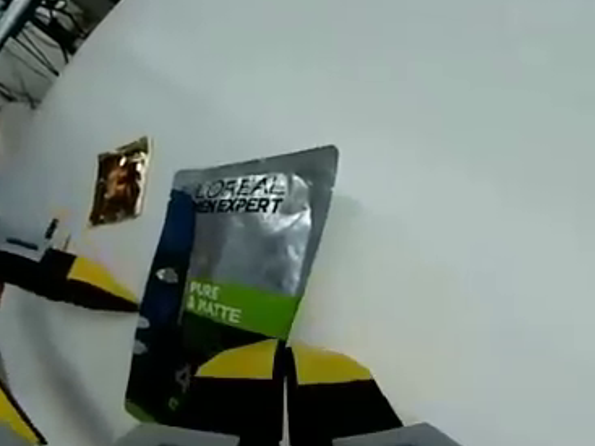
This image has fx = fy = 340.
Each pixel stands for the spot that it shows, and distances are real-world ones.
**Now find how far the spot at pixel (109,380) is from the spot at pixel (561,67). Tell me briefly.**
approx 13.0 inches

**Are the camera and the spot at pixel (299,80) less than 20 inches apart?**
Yes

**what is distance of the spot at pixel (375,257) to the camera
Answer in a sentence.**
The depth is 5.8 inches.

